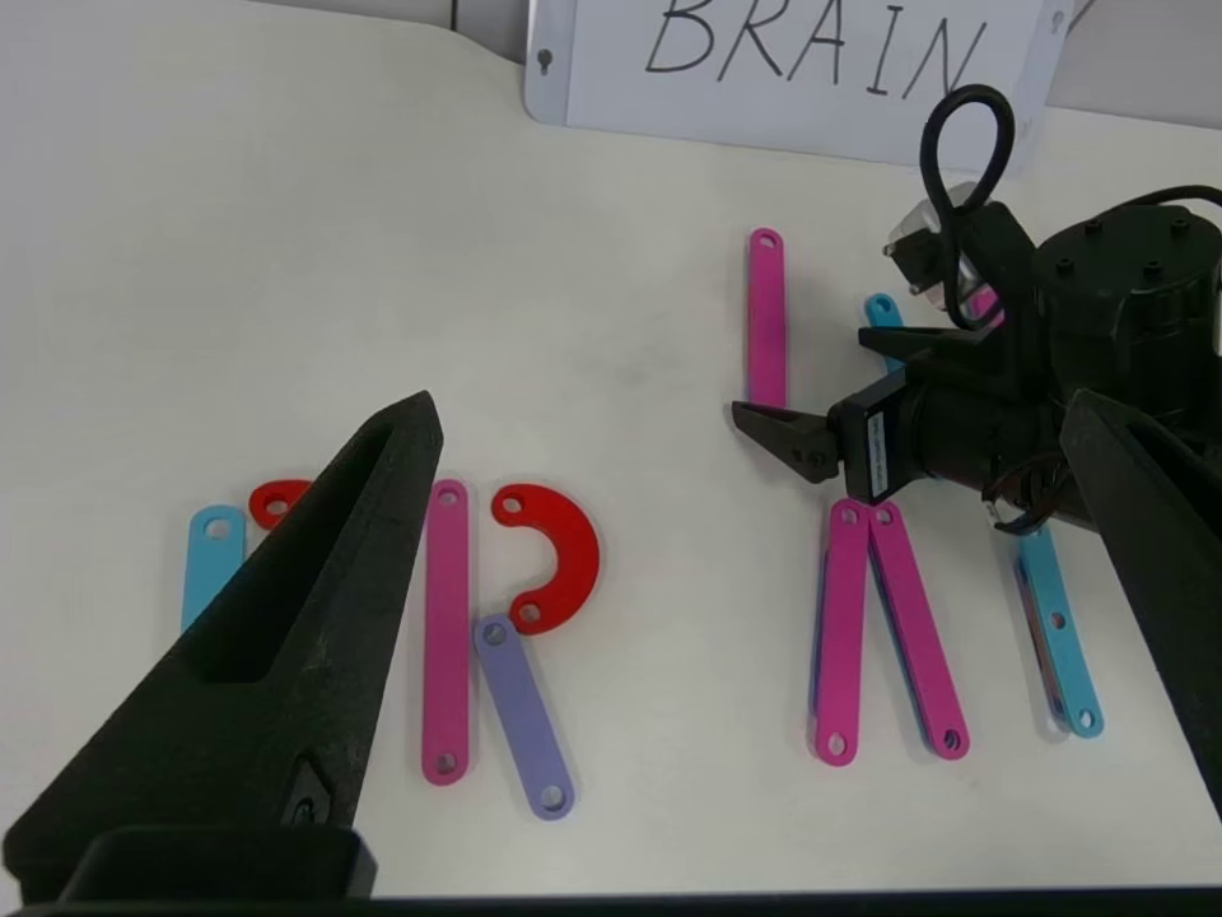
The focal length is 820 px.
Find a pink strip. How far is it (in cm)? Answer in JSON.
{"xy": [446, 679], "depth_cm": 33.7}
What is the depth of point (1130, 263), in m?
0.278
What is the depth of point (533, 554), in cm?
37.3
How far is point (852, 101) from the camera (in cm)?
51.8
